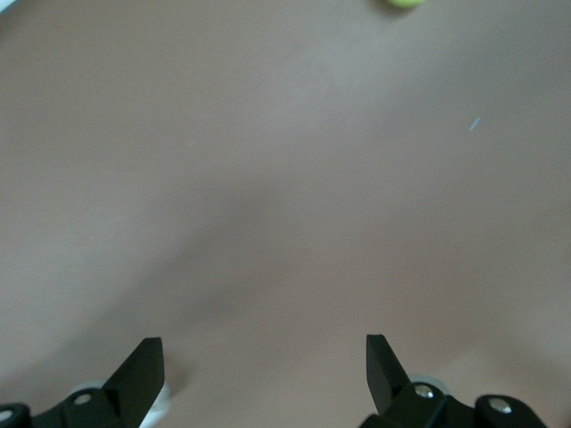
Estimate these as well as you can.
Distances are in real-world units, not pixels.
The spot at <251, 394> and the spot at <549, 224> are 50 centimeters apart.
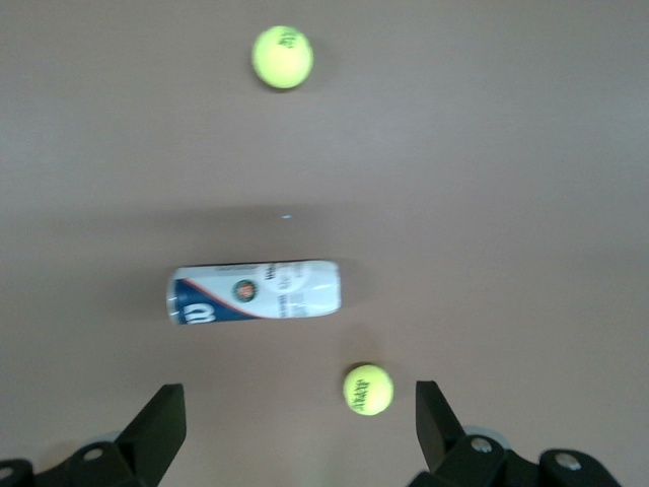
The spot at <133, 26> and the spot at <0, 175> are 26 centimeters apart.
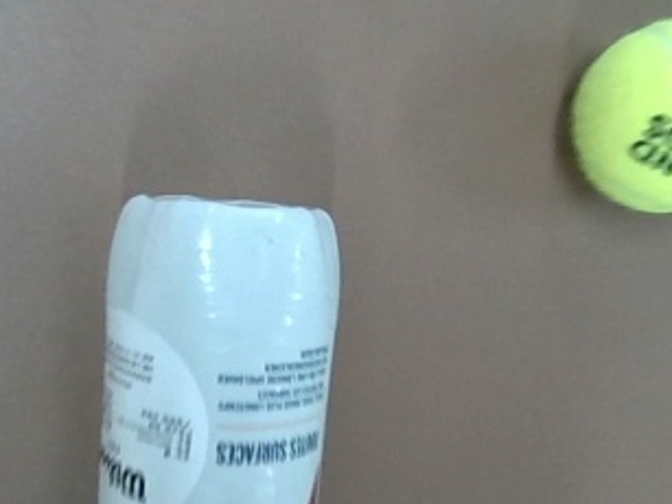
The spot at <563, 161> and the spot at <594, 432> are 12 centimeters apart.
